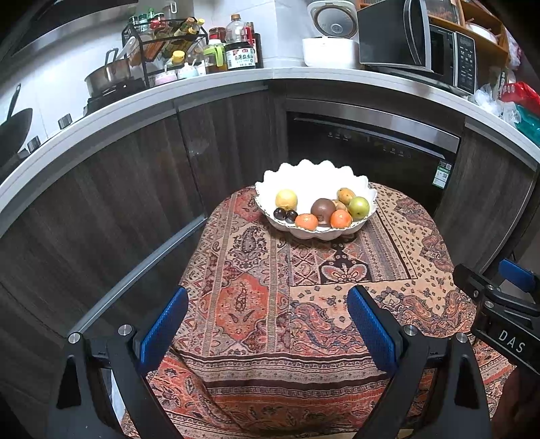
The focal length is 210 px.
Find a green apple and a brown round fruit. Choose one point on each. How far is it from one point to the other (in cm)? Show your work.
Green apple: pixel (358, 208), depth ≈ 41.3 cm
Brown round fruit: pixel (323, 208), depth ≈ 42.9 cm
Offset across the image ≈ 7.6 cm
Depth offset = 42.9 − 41.3 = 1.6 cm
Distance = √(offset across the image² + depth offset²) = √(7.6² + 1.6²) = 7.8 cm
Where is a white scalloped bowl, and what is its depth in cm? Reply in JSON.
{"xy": [314, 176], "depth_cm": 55.4}
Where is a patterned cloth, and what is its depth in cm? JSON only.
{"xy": [304, 290], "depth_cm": 34.8}
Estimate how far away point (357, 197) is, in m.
0.42
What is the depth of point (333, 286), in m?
0.35
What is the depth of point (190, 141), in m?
0.48
